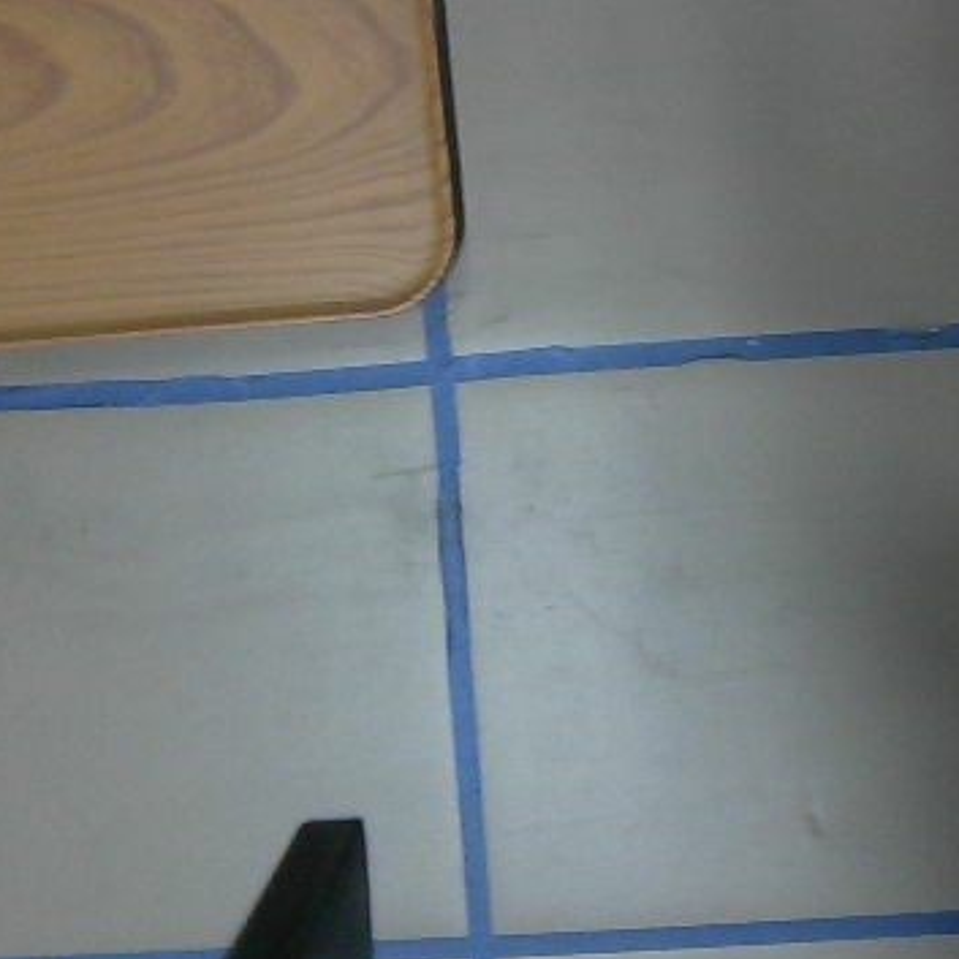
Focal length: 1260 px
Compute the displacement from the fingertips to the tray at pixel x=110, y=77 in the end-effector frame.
22.0 cm to the left, 14.4 cm up and 34.2 cm forward, relative to the hand.
